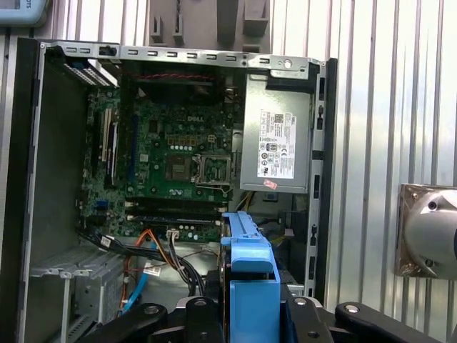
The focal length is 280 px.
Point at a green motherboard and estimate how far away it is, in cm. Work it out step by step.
Position in the image: (158, 153)
Edge pixels: (84, 159), (231, 172)
Size in pixels = √((231 - 84)² + (172 - 159)²) = 148 px
Real size ≈ 24.3 cm
Depth = focal length · real size / size in pixels = 280 · 24.3 / 148 = 46.0 cm
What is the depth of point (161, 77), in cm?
32.6
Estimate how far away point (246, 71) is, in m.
0.33
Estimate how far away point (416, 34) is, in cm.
50.1
